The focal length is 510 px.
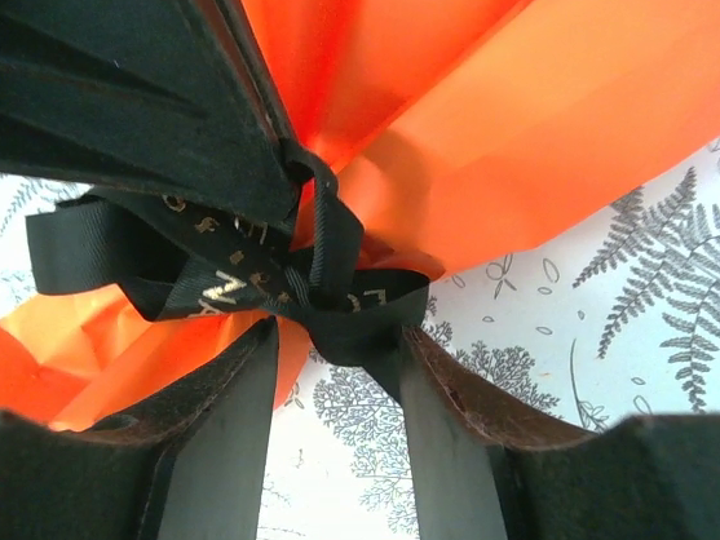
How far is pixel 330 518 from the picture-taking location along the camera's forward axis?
210 millimetres

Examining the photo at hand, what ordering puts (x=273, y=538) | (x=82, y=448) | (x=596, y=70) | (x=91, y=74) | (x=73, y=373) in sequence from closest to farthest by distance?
(x=82, y=448) < (x=91, y=74) < (x=596, y=70) < (x=73, y=373) < (x=273, y=538)

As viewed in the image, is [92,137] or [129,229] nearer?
[92,137]

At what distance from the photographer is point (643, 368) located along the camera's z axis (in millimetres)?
192

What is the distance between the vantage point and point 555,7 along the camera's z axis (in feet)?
0.416

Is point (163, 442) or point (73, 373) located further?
point (73, 373)

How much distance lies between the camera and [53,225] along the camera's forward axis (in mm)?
145

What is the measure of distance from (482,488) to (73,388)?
17.3 centimetres

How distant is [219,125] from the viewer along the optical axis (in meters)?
0.104

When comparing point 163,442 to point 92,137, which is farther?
point 92,137

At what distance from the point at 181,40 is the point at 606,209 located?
169 mm

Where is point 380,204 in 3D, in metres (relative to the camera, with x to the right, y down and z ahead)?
(0.006, -0.019, 0.149)

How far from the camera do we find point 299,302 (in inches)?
4.93

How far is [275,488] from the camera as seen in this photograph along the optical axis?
0.708 feet

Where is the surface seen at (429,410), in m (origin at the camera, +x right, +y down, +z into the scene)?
(0.013, 0.026, 0.094)

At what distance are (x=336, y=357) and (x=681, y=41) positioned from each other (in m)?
0.119

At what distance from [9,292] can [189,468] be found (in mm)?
245

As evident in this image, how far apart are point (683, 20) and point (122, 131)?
0.134 metres

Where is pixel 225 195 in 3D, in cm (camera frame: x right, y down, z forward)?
(-3.2, -1.8, 11.9)

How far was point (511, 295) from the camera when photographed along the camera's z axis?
0.667 ft

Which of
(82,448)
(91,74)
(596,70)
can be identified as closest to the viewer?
(82,448)

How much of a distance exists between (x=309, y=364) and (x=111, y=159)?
5.18 inches

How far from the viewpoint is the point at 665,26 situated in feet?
0.414
